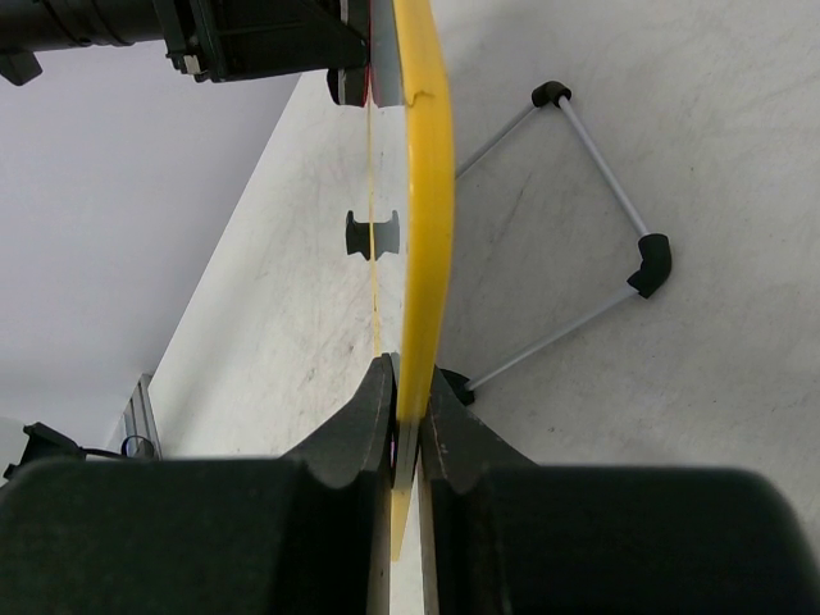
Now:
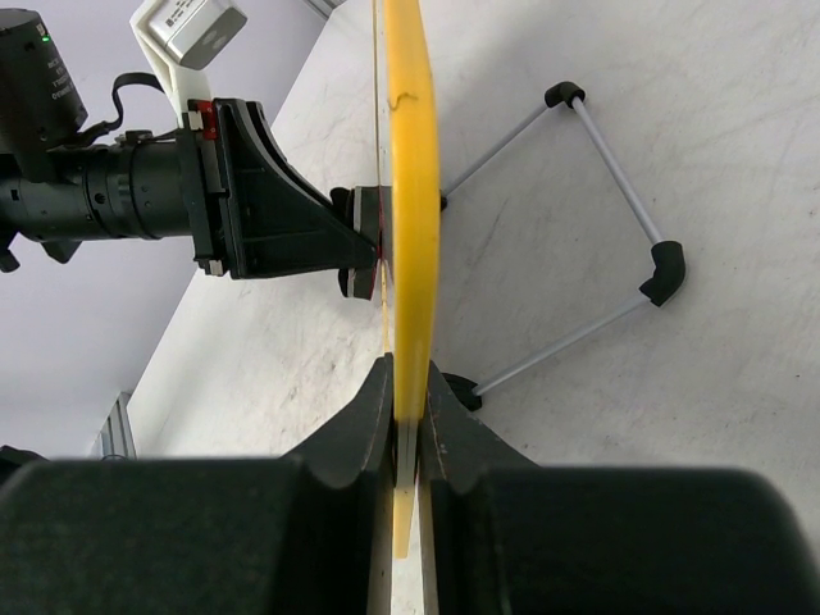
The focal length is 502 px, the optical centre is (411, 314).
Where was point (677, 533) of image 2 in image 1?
on the gripper
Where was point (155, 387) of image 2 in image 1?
[175, 369]
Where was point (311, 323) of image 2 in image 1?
[329, 304]
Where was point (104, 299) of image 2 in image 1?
[123, 282]
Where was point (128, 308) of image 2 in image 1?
[147, 290]
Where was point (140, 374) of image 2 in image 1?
[160, 357]
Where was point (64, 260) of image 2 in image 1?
moved
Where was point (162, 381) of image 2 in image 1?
[181, 363]
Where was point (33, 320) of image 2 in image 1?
[55, 304]
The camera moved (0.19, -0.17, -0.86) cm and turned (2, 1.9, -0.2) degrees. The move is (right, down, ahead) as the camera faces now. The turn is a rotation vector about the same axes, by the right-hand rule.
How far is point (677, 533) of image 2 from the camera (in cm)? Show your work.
Same point in image 1: it moves with the camera, so can't triangulate
Depth ≈ 3.0 cm
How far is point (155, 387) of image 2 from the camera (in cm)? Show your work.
Same point in image 1: (175, 369)
Lens distortion: small
With the camera's turn undone = (175, 369) rotated by (-2, -1.9, 0.2) degrees = (153, 387)
Shift in x = 153 − 155 = -2 px, too small to triangulate
Depth ≈ 68.6 cm
